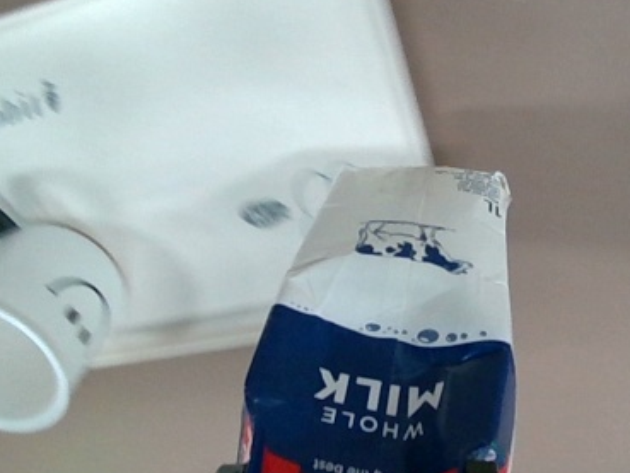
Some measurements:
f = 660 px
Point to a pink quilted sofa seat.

There isn't a pink quilted sofa seat in this view.

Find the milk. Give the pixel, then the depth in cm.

(388, 386), 15 centimeters

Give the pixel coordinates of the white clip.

This image doesn't seem to have a white clip in it.

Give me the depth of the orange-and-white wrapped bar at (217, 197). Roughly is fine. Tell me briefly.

I can't find the orange-and-white wrapped bar in this picture.

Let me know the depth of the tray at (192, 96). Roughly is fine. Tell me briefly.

It's roughly 36 centimeters from the lens.

